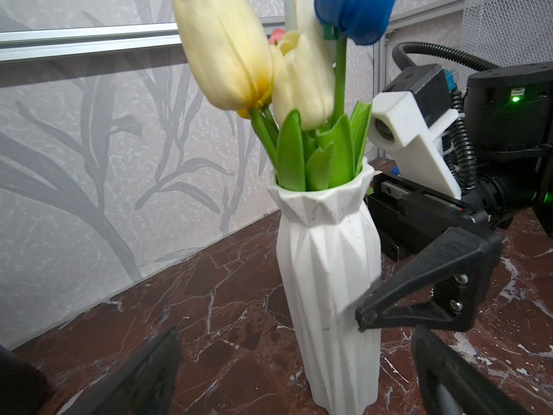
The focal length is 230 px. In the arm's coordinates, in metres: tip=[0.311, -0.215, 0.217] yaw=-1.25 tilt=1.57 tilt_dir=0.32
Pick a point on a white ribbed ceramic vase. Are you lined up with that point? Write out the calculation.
White ribbed ceramic vase: at (328, 241)
Spot straight below the gripper: below the image
Error right in the image: about 0.022 m
Error up in the image: about 0.062 m
Image right, in the arm's axes = (cos(yaw), sin(yaw)) = (cos(-1.25), sin(-1.25)) = (0.315, -0.949)
Image up, in the arm's axes = (-sin(yaw), cos(yaw)) = (0.949, 0.315)
Move = error right * image right + error up * image up = 0.022 * (0.315, -0.949) + 0.062 * (0.949, 0.315) = (0.066, -0.001) m
New position = tip + move = (0.311, -0.215) + (0.066, -0.001) = (0.377, -0.216) m
Distance to move = sqrt(0.066^2 + (-0.001)^2) = 0.066 m
Lined up (within 0.02 m)? 0.066 >= 0.02, so no
